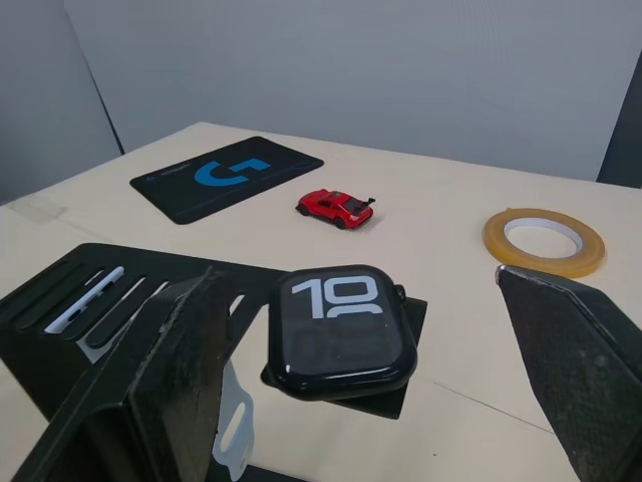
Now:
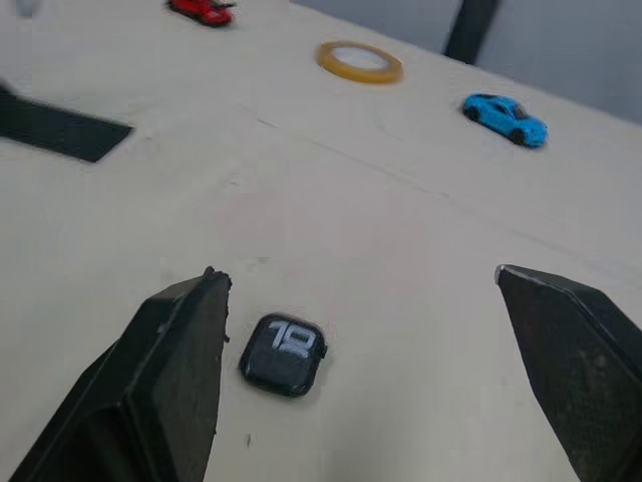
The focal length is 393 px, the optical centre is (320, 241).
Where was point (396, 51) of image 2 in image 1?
[576, 208]
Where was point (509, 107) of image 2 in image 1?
out of view
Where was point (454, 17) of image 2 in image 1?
[617, 130]
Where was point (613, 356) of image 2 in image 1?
on the gripper
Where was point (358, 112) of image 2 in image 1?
hidden
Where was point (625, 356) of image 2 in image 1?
on the gripper
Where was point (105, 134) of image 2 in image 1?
out of view
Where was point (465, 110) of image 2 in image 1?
out of view
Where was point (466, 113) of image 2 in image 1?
out of view
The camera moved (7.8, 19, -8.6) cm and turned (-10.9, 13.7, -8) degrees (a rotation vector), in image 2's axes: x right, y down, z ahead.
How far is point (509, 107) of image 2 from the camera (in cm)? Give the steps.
Match in image 1: out of view, so can't triangulate
Estimated depth ≈ 43.1 cm
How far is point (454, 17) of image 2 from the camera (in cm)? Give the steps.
Match in image 1: (617, 130)
Lens distortion: too large to triangulate
Estimated depth ≈ 72.4 cm
